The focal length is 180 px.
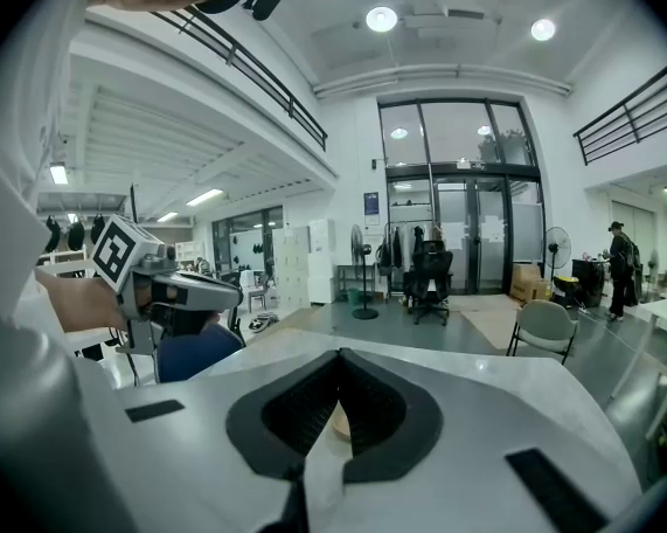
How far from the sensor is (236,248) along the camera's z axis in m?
5.166

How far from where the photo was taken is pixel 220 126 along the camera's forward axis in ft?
4.264

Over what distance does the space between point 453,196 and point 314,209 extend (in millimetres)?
2977

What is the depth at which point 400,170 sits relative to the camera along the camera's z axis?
10.782 ft

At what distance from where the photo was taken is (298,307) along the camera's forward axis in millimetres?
3770

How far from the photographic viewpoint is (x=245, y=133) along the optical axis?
4.929ft

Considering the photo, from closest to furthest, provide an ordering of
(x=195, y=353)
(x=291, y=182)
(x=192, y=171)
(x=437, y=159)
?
(x=195, y=353), (x=192, y=171), (x=437, y=159), (x=291, y=182)

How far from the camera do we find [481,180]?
107.43 inches

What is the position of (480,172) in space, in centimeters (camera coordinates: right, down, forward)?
(293.9, -188.7, 264.9)

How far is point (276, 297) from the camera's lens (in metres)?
4.163

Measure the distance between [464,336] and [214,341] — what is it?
2.446 metres

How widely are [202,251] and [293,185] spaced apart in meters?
4.096

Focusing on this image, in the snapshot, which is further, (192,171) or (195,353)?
(192,171)

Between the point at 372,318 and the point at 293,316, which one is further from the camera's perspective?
the point at 293,316

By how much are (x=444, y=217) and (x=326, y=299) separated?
114.14 inches

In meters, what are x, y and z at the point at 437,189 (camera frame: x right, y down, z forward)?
(2.122, -1.568, 3.124)

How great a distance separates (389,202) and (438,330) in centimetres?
259.9

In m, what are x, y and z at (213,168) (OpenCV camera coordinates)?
(-1.898, -1.523, 2.265)

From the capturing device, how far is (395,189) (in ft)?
11.314

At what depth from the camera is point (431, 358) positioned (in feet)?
1.714

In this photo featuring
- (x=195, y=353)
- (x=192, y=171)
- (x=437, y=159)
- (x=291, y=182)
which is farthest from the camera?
(x=291, y=182)

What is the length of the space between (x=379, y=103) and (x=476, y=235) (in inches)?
144.52

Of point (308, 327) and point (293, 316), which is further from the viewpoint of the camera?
point (293, 316)
